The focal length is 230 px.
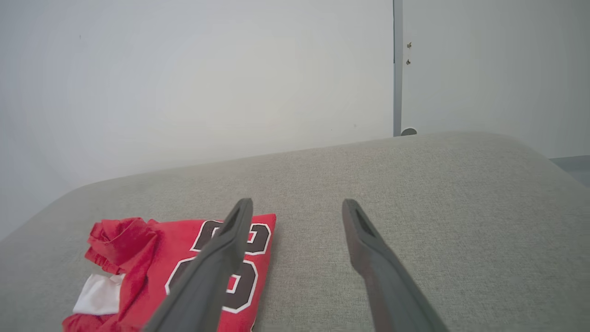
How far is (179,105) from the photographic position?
65.2 cm

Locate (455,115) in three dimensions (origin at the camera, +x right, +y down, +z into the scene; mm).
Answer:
(434, -185, 608)

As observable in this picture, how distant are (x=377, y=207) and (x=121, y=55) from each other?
739 mm

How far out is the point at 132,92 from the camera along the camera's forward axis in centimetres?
64.0

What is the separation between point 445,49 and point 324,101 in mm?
311

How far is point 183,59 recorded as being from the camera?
0.583 metres

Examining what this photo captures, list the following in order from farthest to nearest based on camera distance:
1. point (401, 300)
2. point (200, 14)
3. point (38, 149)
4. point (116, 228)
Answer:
point (38, 149) → point (200, 14) → point (116, 228) → point (401, 300)

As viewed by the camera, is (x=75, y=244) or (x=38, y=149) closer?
(x=75, y=244)

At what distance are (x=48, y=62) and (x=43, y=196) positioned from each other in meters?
0.594

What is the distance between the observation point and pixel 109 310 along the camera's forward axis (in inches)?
8.90

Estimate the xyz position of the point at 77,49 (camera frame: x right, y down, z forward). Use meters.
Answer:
(-0.583, -0.362, 0.581)

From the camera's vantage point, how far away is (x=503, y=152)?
314mm

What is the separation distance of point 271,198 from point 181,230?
0.127 m

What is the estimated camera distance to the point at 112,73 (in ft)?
2.013

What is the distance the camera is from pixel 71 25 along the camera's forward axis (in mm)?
549

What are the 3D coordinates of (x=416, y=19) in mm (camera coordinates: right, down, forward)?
(280, -380, 511)

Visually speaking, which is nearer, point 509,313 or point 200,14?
point 509,313

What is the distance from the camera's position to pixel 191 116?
2.183 feet

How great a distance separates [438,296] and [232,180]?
0.366m

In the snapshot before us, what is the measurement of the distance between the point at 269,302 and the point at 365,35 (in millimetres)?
585

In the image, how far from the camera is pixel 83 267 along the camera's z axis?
0.331 m

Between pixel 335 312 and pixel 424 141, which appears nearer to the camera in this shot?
pixel 335 312

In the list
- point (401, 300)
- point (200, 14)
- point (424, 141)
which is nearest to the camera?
point (401, 300)
